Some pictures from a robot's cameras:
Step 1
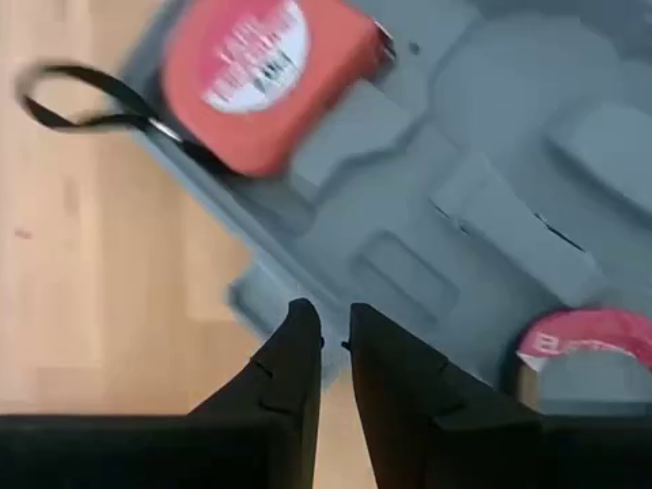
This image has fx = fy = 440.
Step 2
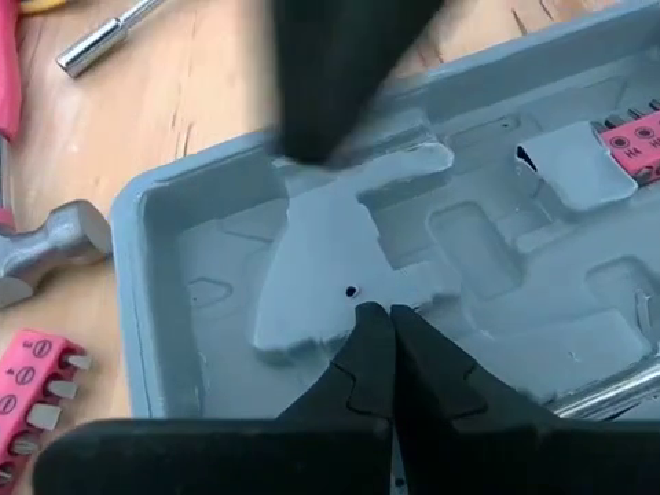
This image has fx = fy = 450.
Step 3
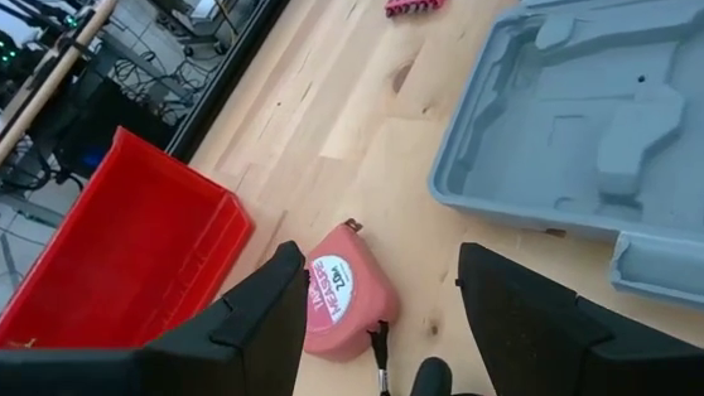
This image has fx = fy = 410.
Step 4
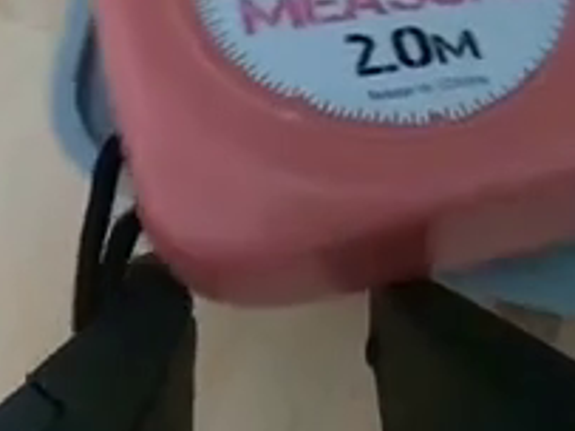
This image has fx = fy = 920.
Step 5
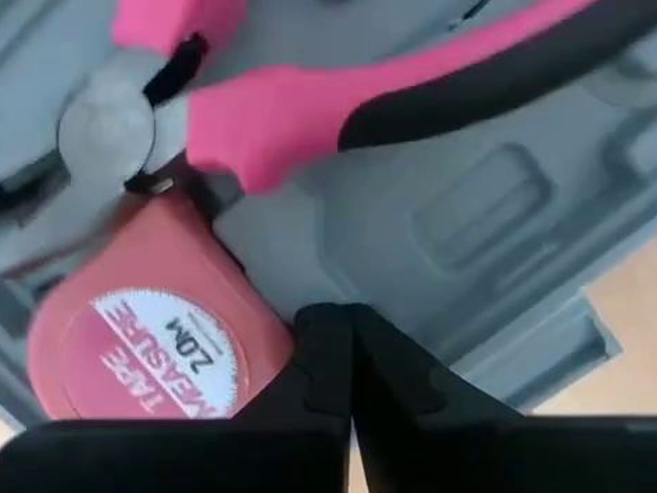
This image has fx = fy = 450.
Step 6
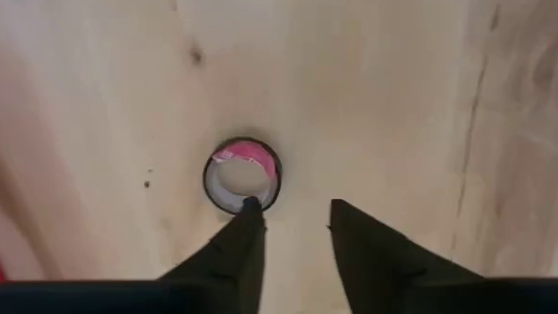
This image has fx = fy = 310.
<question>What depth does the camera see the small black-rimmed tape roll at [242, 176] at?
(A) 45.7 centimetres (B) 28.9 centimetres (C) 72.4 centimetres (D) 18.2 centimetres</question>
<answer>(D) 18.2 centimetres</answer>
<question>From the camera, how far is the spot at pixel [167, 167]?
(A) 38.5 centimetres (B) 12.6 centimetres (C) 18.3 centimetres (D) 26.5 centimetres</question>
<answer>(C) 18.3 centimetres</answer>
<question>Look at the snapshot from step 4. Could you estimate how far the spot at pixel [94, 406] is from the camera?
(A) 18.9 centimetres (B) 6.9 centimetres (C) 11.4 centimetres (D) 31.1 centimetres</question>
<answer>(B) 6.9 centimetres</answer>
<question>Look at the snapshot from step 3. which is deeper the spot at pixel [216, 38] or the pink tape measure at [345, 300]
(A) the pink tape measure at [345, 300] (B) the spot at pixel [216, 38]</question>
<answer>(B) the spot at pixel [216, 38]</answer>
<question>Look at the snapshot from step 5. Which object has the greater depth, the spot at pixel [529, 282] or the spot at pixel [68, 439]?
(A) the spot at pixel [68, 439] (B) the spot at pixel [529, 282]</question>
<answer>(B) the spot at pixel [529, 282]</answer>
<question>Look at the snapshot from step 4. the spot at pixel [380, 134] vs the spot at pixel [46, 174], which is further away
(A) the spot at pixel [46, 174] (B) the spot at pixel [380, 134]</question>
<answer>(A) the spot at pixel [46, 174]</answer>
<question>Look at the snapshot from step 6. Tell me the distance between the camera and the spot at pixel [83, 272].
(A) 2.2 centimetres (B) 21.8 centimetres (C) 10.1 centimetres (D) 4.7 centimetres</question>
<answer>(B) 21.8 centimetres</answer>
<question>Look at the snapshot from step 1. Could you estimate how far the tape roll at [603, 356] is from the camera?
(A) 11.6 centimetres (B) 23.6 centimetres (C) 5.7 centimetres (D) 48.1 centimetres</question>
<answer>(A) 11.6 centimetres</answer>
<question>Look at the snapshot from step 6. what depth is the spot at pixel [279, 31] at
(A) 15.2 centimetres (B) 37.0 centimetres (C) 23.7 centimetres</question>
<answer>(A) 15.2 centimetres</answer>
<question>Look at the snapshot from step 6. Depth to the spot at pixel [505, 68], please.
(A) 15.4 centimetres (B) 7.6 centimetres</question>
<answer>(A) 15.4 centimetres</answer>
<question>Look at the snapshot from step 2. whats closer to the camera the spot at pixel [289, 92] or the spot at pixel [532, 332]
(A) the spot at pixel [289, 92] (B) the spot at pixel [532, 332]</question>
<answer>(A) the spot at pixel [289, 92]</answer>
